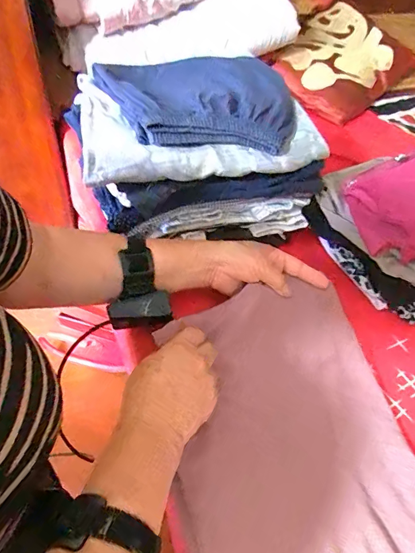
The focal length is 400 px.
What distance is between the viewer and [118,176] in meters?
0.450

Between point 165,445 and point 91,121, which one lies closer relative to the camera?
point 165,445

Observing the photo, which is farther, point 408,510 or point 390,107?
point 390,107

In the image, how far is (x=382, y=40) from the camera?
41.05 inches

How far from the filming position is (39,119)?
0.701 meters

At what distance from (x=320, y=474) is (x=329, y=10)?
3.592 feet

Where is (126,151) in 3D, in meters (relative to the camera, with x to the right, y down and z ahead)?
(-0.090, -0.139, 0.449)

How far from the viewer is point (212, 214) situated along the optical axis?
525 millimetres

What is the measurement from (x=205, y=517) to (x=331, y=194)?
421 mm

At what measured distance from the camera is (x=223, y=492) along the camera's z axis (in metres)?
0.377

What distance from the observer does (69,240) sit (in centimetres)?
43.6

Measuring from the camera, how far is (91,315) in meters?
0.863

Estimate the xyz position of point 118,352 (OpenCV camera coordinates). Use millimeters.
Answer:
(-200, 171, 905)

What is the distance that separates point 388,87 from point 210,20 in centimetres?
52.1

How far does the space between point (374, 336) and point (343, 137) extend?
1.807 ft

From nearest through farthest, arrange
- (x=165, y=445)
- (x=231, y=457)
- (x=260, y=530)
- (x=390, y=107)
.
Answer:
(x=165, y=445) < (x=260, y=530) < (x=231, y=457) < (x=390, y=107)

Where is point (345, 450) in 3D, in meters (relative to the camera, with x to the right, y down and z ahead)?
(0.138, 0.174, 0.402)

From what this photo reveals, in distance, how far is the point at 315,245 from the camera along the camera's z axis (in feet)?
1.984

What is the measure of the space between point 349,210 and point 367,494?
33.6 cm

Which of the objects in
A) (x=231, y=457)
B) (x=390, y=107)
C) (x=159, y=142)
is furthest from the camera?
(x=390, y=107)

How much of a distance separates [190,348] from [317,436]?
16.2 centimetres

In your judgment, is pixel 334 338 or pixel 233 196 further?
pixel 233 196

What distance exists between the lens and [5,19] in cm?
60.0
